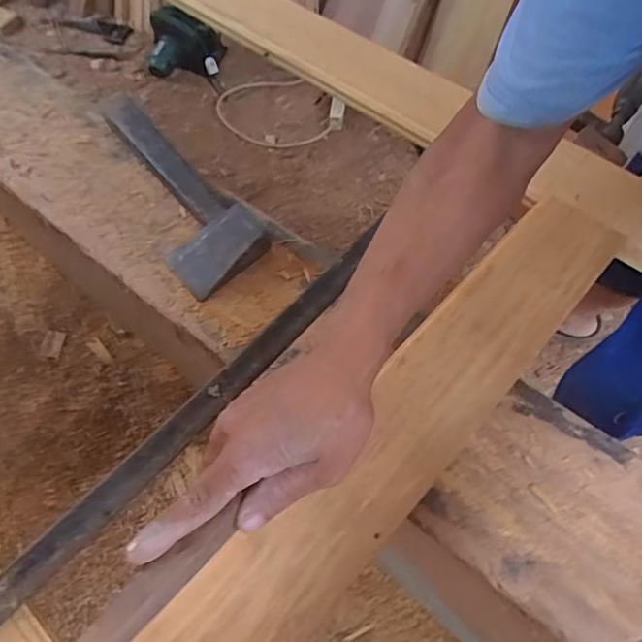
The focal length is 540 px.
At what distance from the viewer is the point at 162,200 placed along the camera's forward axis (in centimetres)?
67.4

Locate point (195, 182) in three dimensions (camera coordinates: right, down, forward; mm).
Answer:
(-155, -171, 670)

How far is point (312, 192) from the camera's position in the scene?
1569mm

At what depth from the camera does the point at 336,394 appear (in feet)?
1.094

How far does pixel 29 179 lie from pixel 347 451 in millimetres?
584

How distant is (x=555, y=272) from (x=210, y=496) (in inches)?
17.07

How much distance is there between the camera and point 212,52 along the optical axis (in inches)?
70.27

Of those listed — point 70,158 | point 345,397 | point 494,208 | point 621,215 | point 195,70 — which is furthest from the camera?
point 195,70

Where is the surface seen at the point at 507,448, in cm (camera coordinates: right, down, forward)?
(17.8, 12.1, 51.6)

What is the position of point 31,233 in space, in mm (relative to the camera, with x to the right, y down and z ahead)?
(-497, -151, 930)

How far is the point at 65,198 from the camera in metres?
0.672

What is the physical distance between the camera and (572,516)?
48.4cm

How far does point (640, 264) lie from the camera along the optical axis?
60.6 cm

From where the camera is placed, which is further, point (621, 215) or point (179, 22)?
point (179, 22)

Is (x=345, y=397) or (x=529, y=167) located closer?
(x=345, y=397)

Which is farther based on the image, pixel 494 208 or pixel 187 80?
pixel 187 80

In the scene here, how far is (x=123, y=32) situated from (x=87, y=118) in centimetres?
142.5

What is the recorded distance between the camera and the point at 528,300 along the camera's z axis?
0.555 meters

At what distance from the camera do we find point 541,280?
22.38 inches

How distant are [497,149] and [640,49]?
0.313 ft

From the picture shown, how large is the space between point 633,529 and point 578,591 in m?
0.080

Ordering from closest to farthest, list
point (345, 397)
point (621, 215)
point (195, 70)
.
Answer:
point (345, 397)
point (621, 215)
point (195, 70)

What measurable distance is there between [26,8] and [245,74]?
727 millimetres
